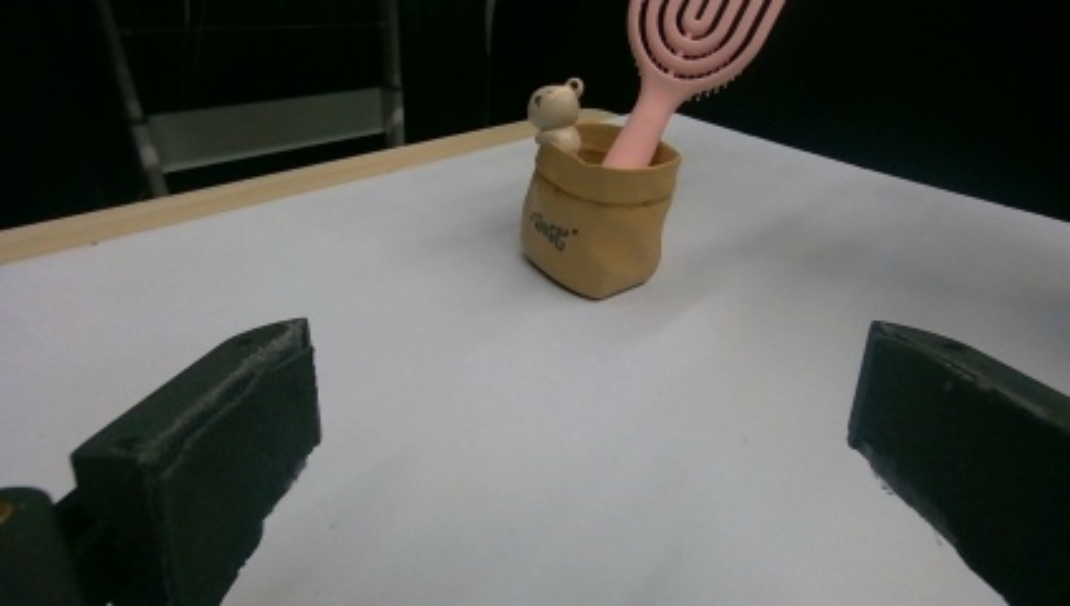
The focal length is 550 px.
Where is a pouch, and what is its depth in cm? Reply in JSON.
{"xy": [596, 208], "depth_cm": 27.7}
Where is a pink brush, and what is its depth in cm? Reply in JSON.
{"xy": [697, 39], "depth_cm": 27.8}
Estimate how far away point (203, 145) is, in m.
1.506
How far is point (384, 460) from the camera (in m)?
0.206
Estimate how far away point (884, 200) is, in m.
0.485
